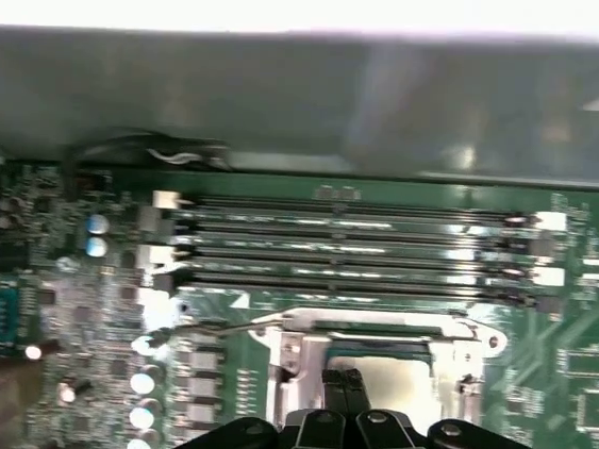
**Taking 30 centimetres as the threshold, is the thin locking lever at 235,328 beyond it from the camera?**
no

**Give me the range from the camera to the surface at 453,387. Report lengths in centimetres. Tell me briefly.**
Looking through the camera, the surface at 453,387 is about 16.3 centimetres away.

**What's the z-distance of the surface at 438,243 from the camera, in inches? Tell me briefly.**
The camera sees the surface at 438,243 at a depth of 6.6 inches.

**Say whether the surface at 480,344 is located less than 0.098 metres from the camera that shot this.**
no

